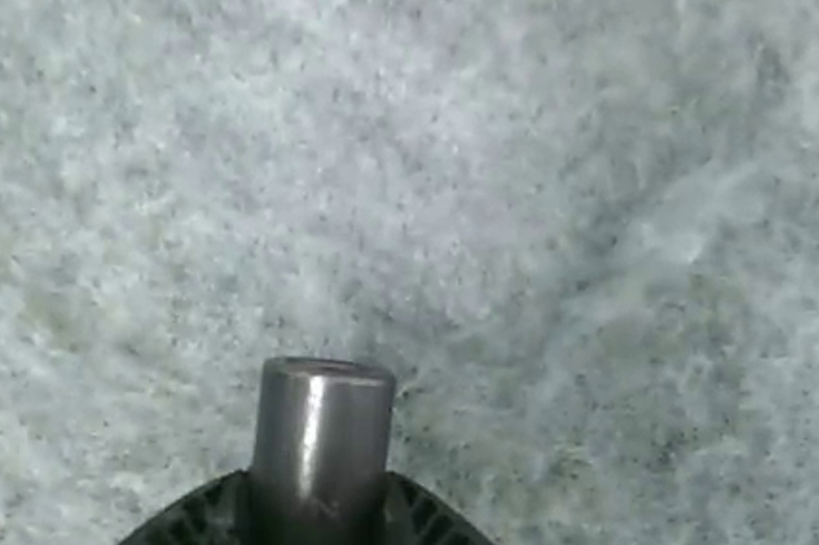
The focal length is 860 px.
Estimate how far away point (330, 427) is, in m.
0.119
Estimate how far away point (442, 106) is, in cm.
14.3
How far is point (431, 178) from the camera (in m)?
0.143
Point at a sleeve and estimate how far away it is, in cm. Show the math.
Pixel: (322, 448)
Edge pixels: (251, 489), (380, 501)
Apparent size = √((380 − 251)² + (501 − 489)²) = 130 px
Physical size ≈ 1.9 cm
Depth = focal length × physical size / apparent size = 860 × 1.9 / 130 = 12.6 cm
